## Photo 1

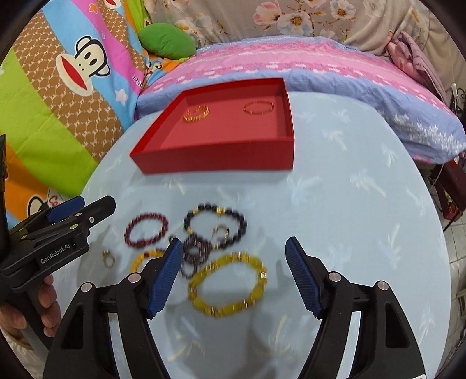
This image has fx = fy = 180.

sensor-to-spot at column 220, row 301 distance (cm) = 14.9
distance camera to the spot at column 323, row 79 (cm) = 34.4
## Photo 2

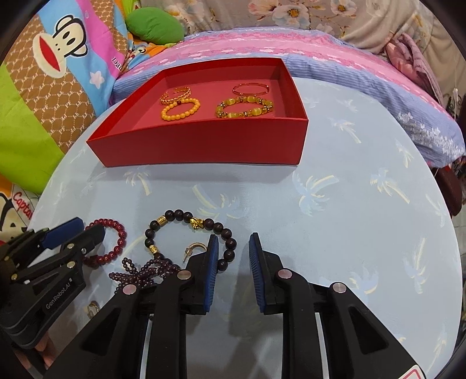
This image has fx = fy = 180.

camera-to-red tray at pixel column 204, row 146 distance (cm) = 15.3
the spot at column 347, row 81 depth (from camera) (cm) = 29.2
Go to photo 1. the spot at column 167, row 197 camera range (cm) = 23.9
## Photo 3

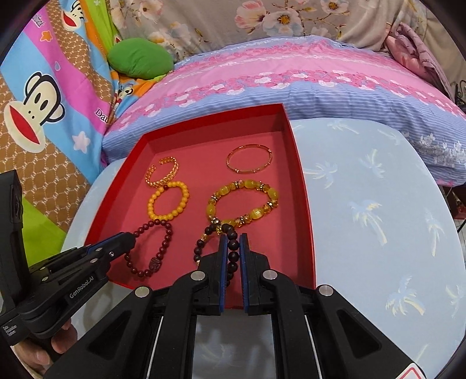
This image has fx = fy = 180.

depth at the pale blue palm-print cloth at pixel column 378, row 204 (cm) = 14.7
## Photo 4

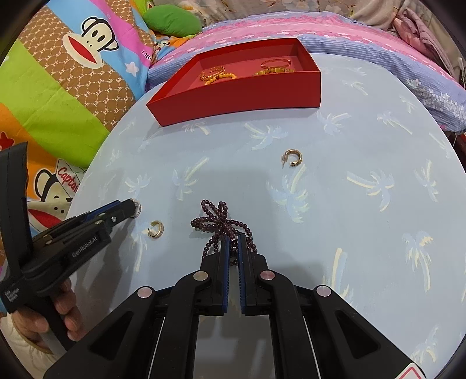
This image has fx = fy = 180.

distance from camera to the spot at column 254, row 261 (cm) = 9.1
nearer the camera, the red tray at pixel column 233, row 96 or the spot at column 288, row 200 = spot at column 288, row 200
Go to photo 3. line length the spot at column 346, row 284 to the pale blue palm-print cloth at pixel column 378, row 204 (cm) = 9.4
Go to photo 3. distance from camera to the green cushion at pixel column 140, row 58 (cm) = 54.8
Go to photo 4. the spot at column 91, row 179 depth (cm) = 26.3
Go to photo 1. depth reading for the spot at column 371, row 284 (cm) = 12.1
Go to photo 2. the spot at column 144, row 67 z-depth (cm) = 39.7
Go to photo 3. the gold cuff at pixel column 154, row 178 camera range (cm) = 26.7
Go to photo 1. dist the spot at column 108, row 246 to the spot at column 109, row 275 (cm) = 4.5
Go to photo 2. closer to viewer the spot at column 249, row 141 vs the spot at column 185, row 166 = spot at column 249, row 141
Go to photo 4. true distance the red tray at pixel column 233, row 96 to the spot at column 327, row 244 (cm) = 19.0
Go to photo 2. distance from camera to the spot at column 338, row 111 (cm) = 21.2
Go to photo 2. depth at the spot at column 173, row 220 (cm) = 14.2
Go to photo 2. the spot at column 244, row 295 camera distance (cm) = 10.5
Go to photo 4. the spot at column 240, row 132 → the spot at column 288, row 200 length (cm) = 10.2
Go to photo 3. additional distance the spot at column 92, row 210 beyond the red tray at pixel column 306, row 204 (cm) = 15.5
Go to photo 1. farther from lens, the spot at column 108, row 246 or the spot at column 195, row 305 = spot at column 108, row 246
